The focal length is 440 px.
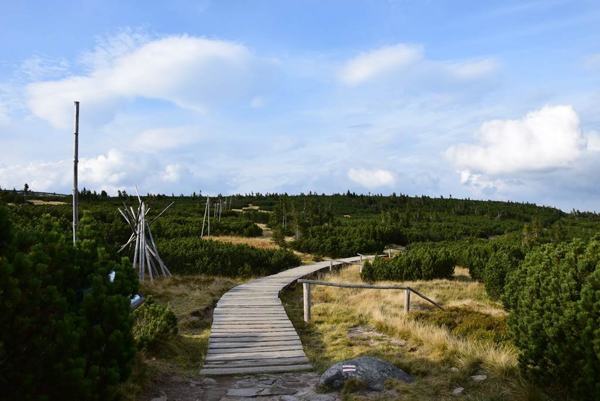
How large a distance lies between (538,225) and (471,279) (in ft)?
85.3

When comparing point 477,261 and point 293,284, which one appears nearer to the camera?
point 293,284

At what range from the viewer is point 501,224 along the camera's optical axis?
6256 cm

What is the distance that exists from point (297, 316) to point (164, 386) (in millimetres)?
6171

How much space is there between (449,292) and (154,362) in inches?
472

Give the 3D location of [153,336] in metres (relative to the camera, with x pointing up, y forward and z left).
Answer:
(-2.41, 7.75, 2.61)

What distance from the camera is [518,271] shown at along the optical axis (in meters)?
6.97

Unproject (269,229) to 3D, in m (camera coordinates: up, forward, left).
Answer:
(-2.77, 41.66, 2.89)

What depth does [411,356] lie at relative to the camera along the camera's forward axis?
26.1ft

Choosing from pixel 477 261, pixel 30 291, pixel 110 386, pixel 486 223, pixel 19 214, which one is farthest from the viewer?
pixel 486 223

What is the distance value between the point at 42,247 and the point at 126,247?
55.5ft

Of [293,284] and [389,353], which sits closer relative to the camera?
[389,353]

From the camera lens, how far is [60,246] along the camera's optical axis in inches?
163

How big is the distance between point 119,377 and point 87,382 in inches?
36.6

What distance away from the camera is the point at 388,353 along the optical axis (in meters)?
8.26

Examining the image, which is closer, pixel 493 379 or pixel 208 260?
pixel 493 379

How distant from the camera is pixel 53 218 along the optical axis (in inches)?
706

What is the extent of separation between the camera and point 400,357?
7918 mm

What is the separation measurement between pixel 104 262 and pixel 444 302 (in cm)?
1242

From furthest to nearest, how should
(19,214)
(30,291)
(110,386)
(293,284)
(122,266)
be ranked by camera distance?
(19,214) > (293,284) > (122,266) > (110,386) > (30,291)

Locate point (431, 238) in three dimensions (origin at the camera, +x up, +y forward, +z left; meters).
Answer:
(-3.90, 44.28, -13.38)

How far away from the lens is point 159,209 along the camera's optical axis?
147ft

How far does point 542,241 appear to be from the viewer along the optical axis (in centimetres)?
3569
